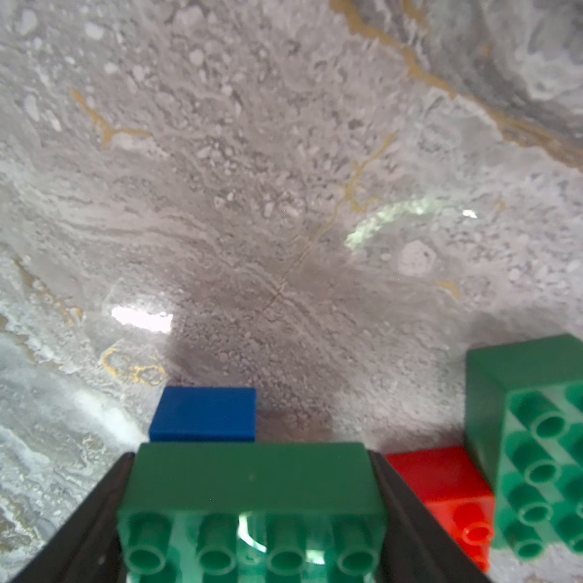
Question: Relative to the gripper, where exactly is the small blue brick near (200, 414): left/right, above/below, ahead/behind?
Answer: Left: 1.5 centimetres, up: 0.9 centimetres and forward: 1.2 centimetres.

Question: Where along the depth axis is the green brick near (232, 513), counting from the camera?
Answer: 7.5 centimetres.

